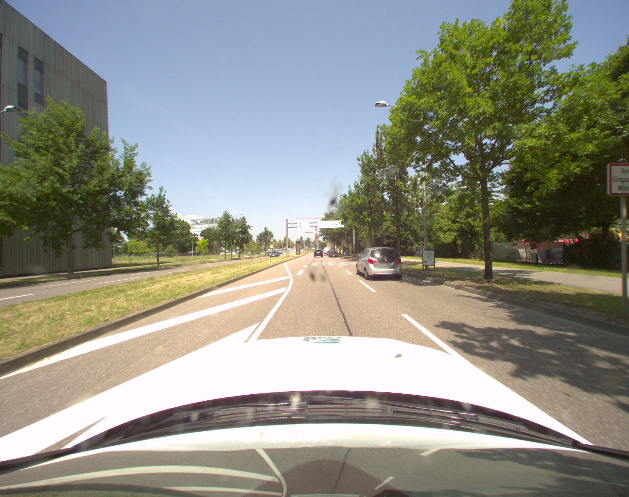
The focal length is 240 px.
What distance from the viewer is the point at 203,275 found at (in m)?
13.5

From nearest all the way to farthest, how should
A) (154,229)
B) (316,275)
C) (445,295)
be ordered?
(445,295)
(316,275)
(154,229)

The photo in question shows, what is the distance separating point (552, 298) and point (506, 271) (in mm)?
6847

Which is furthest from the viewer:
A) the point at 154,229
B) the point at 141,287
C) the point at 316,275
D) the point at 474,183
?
the point at 154,229

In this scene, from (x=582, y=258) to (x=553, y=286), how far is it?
51.4 ft

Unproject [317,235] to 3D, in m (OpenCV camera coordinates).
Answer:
(-0.47, -3.40, 71.78)

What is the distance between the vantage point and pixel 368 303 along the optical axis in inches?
254

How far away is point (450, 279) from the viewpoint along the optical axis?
9538 millimetres

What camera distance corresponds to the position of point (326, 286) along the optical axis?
967cm

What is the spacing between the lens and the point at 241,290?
350 inches

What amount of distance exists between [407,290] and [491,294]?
2.40m

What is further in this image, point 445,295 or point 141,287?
point 141,287

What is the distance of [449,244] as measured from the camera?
3195 centimetres

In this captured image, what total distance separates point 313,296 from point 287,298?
0.84m

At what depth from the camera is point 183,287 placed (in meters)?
8.67

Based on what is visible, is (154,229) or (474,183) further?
(154,229)

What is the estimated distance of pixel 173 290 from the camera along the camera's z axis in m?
8.04

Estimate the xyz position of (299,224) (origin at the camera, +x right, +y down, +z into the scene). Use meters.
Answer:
(-3.50, -4.19, 43.41)

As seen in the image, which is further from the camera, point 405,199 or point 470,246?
point 470,246

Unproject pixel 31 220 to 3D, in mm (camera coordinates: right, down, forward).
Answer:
(-19257, -1738, 15769)

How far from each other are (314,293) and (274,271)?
8.93m

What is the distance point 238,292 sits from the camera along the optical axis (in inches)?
333

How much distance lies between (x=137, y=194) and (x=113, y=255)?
20861 millimetres
